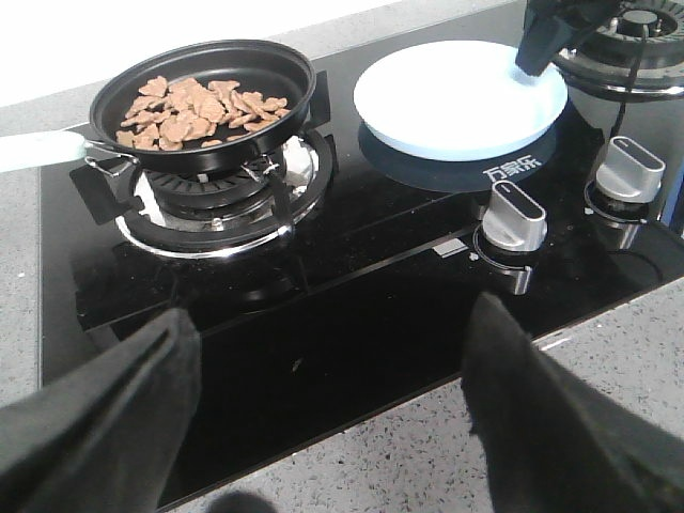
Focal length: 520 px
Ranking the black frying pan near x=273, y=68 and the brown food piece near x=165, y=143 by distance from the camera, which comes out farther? The black frying pan.
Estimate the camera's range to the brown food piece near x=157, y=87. 17.0 inches.
